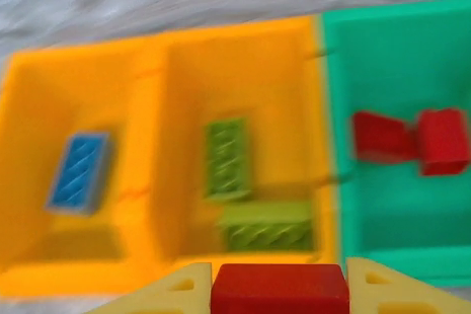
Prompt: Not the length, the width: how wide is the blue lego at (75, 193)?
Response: roughly 3.7 centimeters

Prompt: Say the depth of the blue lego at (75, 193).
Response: roughly 30.8 centimeters

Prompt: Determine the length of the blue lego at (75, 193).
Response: roughly 6.5 centimeters

